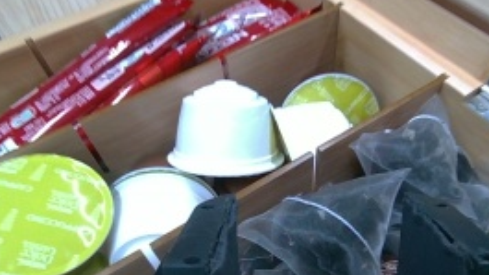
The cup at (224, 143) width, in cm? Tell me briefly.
In reality, the cup at (224, 143) is 4.1 cm wide.

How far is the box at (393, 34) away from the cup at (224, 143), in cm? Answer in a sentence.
Going straight from the box at (393, 34) to the cup at (224, 143) covers 9.7 cm.

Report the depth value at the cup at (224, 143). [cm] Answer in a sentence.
The image puts the cup at (224, 143) at a depth of 16.5 cm.

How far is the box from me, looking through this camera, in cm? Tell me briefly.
The camera is separated from the box by 18.9 cm.

